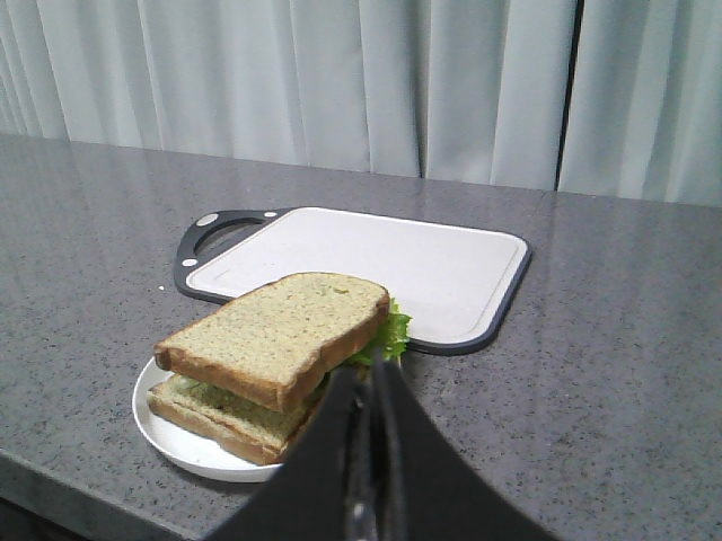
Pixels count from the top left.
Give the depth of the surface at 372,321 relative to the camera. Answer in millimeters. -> 368
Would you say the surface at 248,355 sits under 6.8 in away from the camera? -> No.
